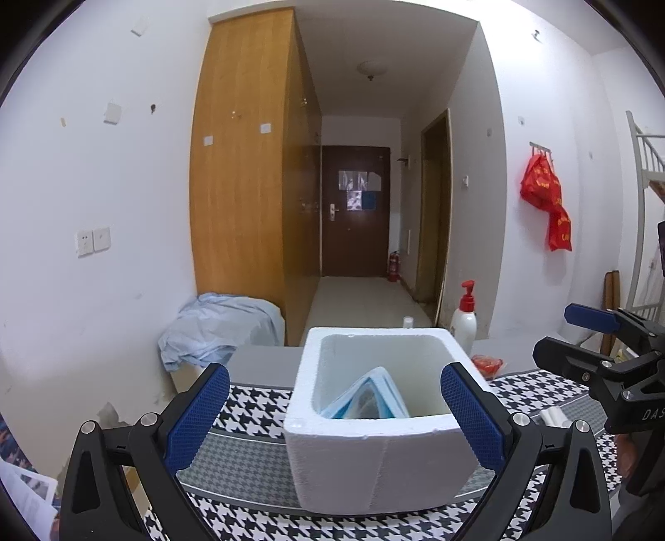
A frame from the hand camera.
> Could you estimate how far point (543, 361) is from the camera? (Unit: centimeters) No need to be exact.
10 cm.
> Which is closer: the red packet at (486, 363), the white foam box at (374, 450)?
The white foam box.
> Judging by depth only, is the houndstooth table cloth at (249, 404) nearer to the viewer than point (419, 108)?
Yes.
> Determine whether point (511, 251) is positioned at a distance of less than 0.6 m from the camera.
No.
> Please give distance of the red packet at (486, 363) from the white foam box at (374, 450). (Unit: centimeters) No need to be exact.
41 cm.
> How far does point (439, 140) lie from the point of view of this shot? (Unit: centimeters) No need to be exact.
220 cm.
